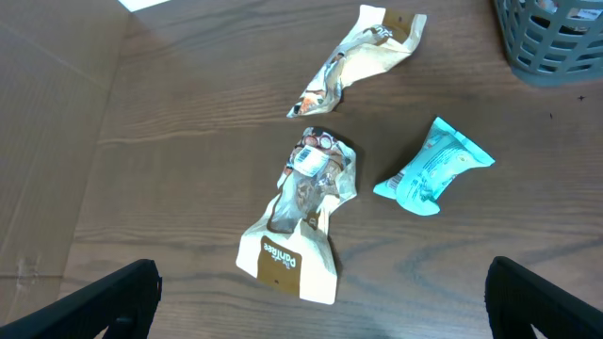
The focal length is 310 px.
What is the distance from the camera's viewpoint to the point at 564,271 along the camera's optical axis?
1.040ft

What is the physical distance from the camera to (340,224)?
0.408 metres

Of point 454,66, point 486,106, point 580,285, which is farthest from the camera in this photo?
point 454,66

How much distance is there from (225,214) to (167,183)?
137 millimetres

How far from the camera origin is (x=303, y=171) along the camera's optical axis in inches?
16.13

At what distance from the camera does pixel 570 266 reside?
31.7cm

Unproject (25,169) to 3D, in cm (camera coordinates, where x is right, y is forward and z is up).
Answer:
(-46.3, 50.4, 0.1)

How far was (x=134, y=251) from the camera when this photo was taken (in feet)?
1.663

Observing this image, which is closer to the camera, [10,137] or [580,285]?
[580,285]

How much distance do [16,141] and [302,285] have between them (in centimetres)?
52.1

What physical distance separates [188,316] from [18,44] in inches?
20.96

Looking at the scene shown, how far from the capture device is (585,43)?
0.940 feet

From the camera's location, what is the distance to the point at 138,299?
86 millimetres

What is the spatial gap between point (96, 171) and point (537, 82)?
739mm

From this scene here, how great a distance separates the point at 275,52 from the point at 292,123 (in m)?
0.149

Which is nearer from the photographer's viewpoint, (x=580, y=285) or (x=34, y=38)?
(x=580, y=285)

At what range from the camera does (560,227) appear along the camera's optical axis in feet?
1.081

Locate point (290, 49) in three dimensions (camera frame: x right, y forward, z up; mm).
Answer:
(-23, 528, 208)

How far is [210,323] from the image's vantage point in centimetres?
42.6

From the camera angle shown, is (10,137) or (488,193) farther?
(10,137)

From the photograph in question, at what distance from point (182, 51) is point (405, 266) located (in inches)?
22.57

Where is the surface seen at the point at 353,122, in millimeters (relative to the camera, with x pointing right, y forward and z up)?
(73, 447, 68)

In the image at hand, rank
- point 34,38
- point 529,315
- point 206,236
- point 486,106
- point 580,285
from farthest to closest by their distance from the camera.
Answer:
point 34,38
point 206,236
point 486,106
point 580,285
point 529,315
